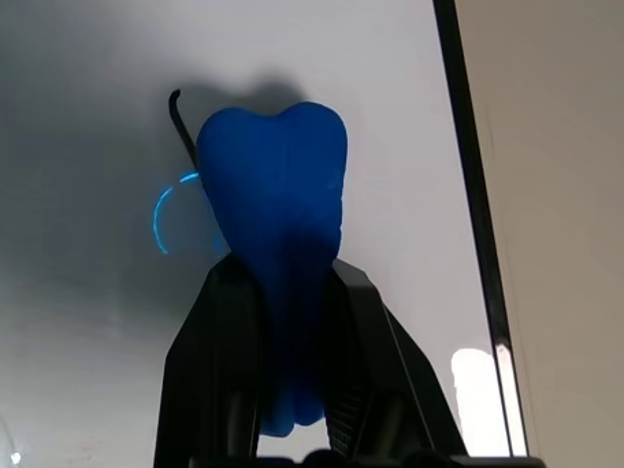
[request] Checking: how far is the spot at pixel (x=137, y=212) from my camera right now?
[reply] Looks like 14.6 cm.
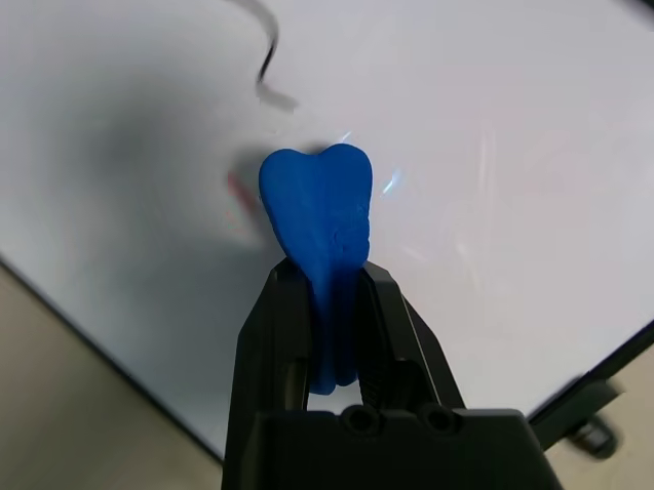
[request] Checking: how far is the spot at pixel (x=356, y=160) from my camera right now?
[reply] Looks like 12.1 cm.
